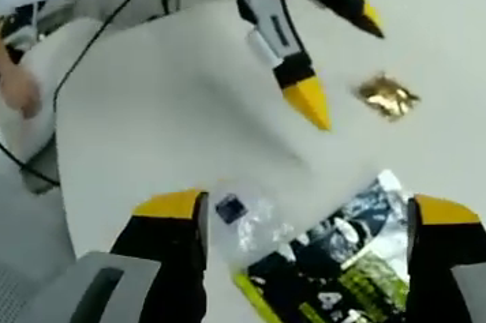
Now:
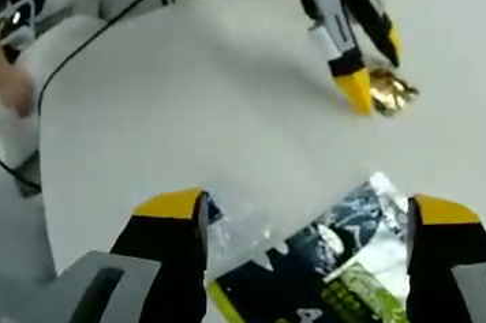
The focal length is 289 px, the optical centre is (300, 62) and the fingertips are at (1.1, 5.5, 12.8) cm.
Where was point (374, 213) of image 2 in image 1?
[383, 207]
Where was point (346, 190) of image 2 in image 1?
[357, 187]
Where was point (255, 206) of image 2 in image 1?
[276, 202]
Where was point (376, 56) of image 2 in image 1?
[380, 65]
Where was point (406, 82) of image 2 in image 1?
[408, 90]
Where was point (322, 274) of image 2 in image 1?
[340, 262]
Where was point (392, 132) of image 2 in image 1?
[396, 136]
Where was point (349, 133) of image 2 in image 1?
[357, 136]
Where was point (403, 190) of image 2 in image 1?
[408, 187]
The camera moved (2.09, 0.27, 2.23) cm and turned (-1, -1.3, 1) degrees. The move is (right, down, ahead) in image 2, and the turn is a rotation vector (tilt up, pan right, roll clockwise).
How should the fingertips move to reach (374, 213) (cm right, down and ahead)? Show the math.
Match in image 1: (383, 207)
Lens distortion: too large to triangulate
Depth ≈ 19.2 cm
Right of the camera ≈ 5.6 cm
Down from the camera ≈ 11.4 cm
From the fingertips = (right, down, depth) - fingertips = (5.6, 11.4, 19.2) - (1.1, 5.5, 12.8) = (4.5, 5.9, 6.4) cm
Between the fingers? no
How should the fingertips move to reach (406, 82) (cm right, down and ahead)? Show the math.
Match in image 1: (408, 90)
Lens distortion: too large to triangulate
Depth ≈ 31.6 cm
Right of the camera ≈ 12.1 cm
Down from the camera ≈ 2.2 cm
From the fingertips = (right, down, depth) - fingertips = (12.1, 2.2, 31.6) - (1.1, 5.5, 12.8) = (11.0, -3.3, 18.8) cm
Between the fingers? no
